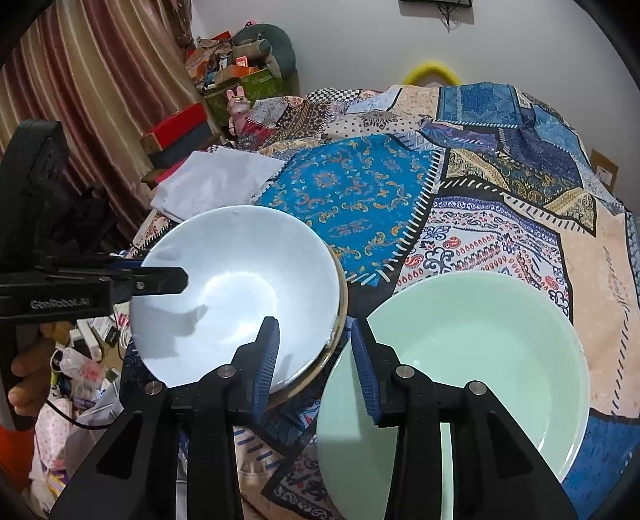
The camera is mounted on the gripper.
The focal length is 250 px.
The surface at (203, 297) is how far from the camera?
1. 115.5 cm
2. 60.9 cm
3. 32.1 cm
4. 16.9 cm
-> 4.
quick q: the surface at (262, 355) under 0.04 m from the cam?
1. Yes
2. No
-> 2.
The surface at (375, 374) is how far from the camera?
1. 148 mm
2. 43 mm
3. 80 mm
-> 3.
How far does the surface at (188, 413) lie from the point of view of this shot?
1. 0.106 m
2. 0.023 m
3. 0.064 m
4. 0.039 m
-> 3.
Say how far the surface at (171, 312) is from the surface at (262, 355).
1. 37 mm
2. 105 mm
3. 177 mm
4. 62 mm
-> 2.
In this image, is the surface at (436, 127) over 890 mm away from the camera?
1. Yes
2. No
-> 2.
